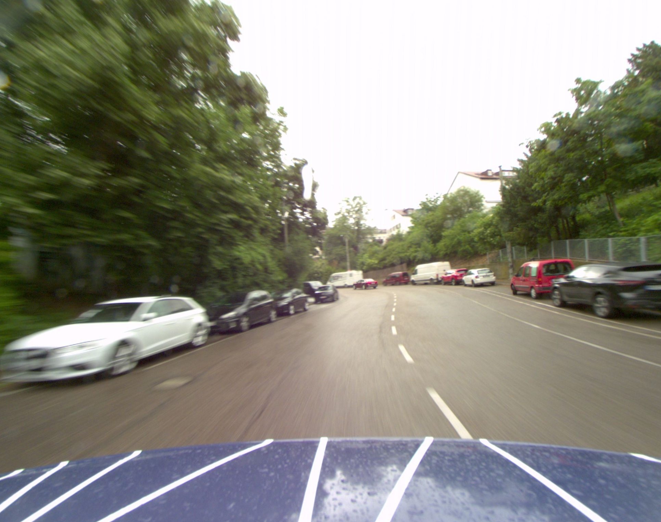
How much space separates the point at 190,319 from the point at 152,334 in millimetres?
1457

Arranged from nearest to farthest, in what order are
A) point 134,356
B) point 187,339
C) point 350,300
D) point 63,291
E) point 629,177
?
point 134,356 < point 187,339 < point 63,291 < point 629,177 < point 350,300

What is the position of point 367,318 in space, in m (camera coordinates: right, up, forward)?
(1.54, -2.47, 13.08)

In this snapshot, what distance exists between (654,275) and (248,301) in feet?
40.0

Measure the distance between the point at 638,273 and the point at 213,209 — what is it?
42.9 ft

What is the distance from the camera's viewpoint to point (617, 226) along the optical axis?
17086mm

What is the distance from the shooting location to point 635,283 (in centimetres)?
855

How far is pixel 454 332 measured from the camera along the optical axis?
29.6ft

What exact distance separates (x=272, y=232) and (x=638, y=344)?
80.0ft

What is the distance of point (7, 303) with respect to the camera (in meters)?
7.26

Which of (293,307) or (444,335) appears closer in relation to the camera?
(444,335)

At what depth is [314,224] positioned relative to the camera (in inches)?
1437

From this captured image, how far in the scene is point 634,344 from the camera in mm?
6690

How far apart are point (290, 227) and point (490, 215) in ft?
66.8

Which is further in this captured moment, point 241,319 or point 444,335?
point 241,319

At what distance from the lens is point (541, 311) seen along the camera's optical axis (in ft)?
38.6

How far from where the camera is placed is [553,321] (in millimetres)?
9624

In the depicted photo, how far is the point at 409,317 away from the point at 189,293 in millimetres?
12815

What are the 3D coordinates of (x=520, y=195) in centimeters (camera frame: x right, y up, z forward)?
(1347, 460, 2280)

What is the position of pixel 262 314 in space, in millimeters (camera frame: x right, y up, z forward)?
(-2698, -2141, 12160)

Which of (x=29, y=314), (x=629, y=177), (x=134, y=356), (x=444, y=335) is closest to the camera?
(x=134, y=356)

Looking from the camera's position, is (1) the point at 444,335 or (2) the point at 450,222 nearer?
(1) the point at 444,335

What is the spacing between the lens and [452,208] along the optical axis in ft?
157
